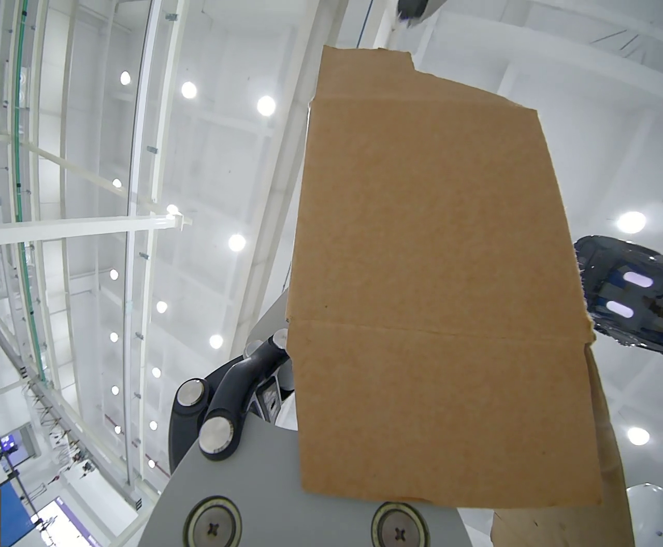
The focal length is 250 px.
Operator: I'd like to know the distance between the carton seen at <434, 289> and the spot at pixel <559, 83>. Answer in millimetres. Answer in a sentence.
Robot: A straight line from the carton seen at <434, 289> to the spot at pixel <559, 83> would be 3222 mm long.
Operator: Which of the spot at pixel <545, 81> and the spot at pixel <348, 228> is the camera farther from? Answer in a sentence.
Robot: From the camera's viewpoint, the farther of the spot at pixel <545, 81> and the spot at pixel <348, 228> is the spot at pixel <545, 81>.
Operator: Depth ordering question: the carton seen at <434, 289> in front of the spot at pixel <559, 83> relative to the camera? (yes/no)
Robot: Yes.
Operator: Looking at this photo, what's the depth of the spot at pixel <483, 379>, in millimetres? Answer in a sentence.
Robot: Looking through the camera, the spot at pixel <483, 379> is about 50 mm away.
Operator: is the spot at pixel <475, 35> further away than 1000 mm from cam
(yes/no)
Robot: Yes.
